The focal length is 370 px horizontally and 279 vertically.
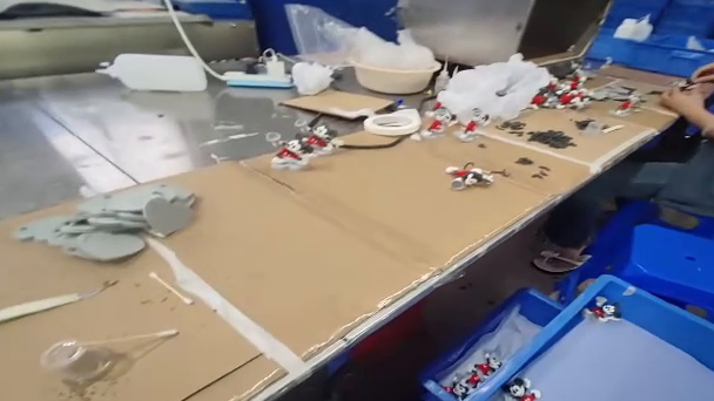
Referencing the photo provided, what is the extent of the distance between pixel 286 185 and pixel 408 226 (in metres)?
0.21

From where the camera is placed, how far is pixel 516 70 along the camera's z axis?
2.987ft

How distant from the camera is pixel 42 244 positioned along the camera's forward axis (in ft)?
1.48

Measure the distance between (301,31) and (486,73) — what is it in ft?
1.63

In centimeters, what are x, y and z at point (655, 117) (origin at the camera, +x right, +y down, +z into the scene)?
(78.1, -28.0, 92.2)

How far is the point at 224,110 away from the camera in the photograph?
1.08m

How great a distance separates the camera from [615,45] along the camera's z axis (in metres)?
1.50

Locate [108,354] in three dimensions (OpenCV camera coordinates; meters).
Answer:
(-0.203, 0.172, 0.305)

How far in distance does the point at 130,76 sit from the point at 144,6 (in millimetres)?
534

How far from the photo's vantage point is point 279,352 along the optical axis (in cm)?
30.6

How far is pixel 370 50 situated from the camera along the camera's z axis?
1.00 meters

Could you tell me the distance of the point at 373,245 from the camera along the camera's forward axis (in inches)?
17.66

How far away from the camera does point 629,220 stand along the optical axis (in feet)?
3.56

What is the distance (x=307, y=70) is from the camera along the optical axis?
0.97 meters

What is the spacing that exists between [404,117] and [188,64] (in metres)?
0.52

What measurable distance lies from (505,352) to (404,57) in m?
0.99

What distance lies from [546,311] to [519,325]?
79 mm

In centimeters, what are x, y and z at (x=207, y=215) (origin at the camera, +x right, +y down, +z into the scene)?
(-18.7, 3.1, 49.4)
